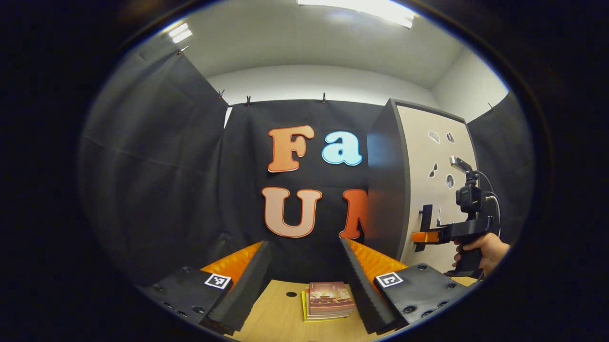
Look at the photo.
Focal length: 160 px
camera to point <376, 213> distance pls ~527 millimetres
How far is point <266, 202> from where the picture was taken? ~795 millimetres
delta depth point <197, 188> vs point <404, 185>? ~301 millimetres
